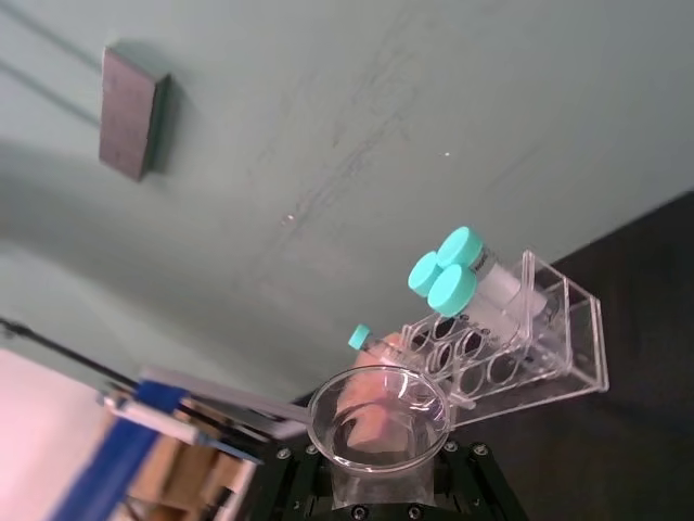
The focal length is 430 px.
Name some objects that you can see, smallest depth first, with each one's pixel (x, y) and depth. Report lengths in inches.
teal-capped tube: [454, 293], 10.4 in
clear tube rack: [557, 355], 10.7 in
teal-capped tube: [463, 246], 11.2 in
teal-capped tube: [426, 270], 12.5 in
teal-capped tube: [362, 339], 14.5 in
brown rectangular block: [133, 98], 27.5 in

